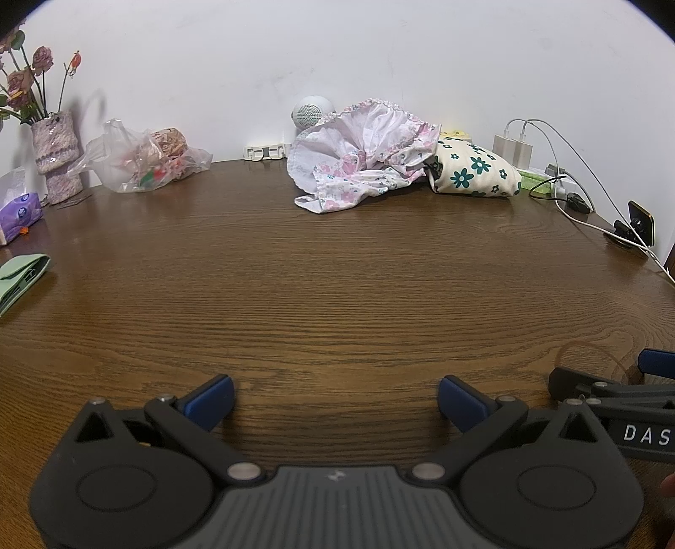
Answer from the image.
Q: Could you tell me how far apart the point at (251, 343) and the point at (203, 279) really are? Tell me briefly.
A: From the point at (251, 343) to the point at (203, 279) it is 9.1 centimeters.
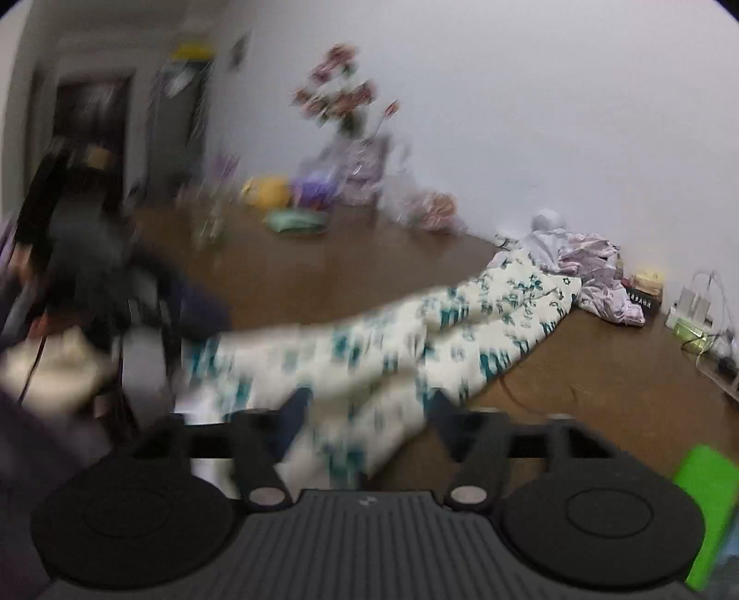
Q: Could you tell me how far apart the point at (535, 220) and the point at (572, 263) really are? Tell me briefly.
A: From the point at (535, 220) to the point at (572, 263) it is 27.8 centimeters.
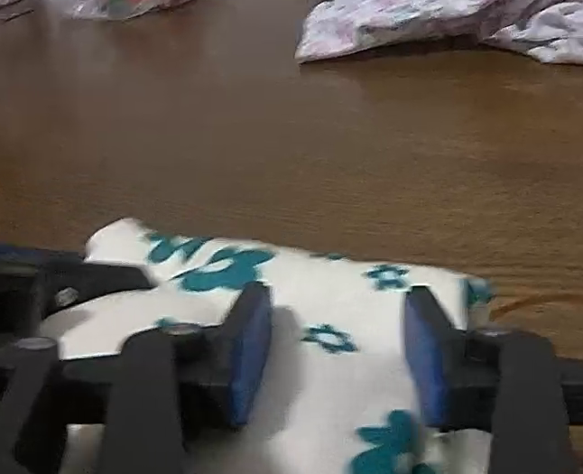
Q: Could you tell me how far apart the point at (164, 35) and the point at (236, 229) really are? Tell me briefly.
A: From the point at (164, 35) to the point at (236, 229) it is 38.5 centimeters.
